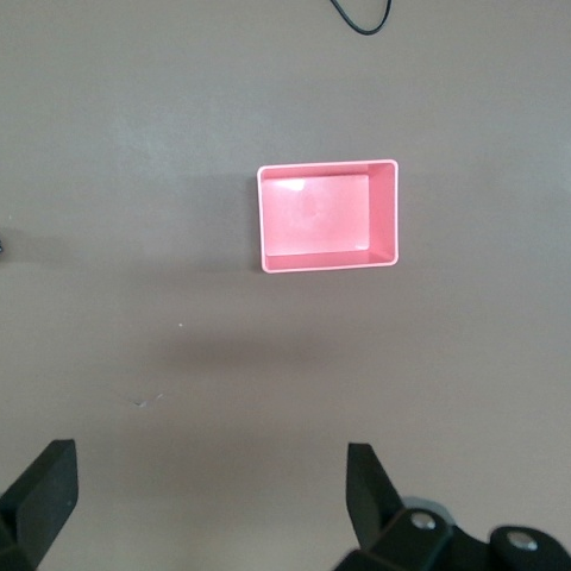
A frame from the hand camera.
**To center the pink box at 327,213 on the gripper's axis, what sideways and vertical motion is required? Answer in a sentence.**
The gripper should go 110 millimeters to the right and 102 millimeters up.

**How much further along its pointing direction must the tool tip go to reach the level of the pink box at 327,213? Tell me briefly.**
395 millimeters more.

